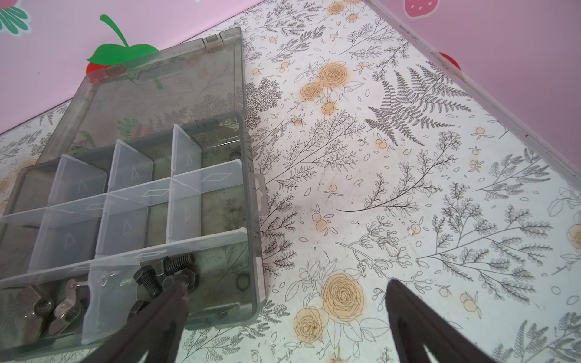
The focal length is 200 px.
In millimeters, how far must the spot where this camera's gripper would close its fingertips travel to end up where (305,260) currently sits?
124

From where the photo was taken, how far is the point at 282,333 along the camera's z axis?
19.4 cm

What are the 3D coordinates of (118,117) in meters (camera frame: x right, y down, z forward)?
(-0.284, -0.095, 0.341)

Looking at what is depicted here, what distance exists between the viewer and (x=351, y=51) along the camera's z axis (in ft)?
1.006

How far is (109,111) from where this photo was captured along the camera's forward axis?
0.350 meters

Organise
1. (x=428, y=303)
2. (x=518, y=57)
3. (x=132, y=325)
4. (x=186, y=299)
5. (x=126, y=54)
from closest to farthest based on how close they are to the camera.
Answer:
(x=132, y=325) → (x=186, y=299) → (x=428, y=303) → (x=518, y=57) → (x=126, y=54)

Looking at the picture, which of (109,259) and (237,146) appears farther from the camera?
(237,146)

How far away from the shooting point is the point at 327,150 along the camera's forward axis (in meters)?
0.255

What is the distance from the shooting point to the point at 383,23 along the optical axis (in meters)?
0.316

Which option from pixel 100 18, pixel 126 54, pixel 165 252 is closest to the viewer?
pixel 165 252

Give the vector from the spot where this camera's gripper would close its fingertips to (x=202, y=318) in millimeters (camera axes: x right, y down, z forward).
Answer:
(-71, 59, 75)

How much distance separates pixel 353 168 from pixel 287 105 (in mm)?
127

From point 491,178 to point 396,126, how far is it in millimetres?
106

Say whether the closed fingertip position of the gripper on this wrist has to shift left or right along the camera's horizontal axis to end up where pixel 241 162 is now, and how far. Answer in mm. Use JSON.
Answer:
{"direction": "left", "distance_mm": 48}

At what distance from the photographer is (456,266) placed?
0.190 metres

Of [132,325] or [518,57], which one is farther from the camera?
[518,57]

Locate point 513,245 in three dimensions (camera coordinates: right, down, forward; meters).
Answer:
(0.210, 0.058, 0.189)

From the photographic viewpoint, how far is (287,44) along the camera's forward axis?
0.336 meters

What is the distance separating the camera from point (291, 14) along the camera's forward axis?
1.187 ft

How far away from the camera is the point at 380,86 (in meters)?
0.276

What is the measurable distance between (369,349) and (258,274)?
0.380ft

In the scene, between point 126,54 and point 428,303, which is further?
point 126,54

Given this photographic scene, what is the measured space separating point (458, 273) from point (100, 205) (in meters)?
0.378

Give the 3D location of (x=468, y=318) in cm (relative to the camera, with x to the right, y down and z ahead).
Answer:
(15.7, 11.3, 17.5)

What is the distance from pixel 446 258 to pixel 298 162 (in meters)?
0.175

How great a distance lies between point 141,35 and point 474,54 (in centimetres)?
55.0

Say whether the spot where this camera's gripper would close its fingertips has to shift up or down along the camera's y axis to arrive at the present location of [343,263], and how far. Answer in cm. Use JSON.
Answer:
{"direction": "down", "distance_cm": 3.0}
